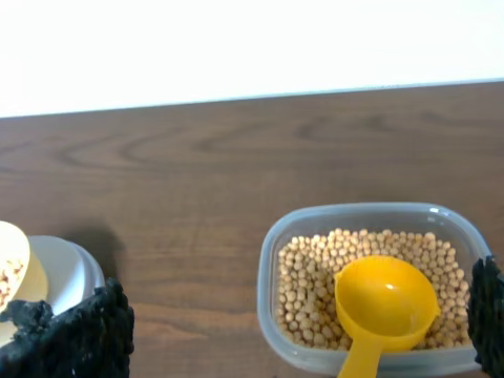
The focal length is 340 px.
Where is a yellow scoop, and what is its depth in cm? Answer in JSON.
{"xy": [389, 311], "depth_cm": 23.7}
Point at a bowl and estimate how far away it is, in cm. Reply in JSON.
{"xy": [412, 216], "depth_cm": 27.1}
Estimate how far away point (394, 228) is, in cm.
27.7
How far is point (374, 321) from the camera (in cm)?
23.1
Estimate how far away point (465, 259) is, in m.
0.251
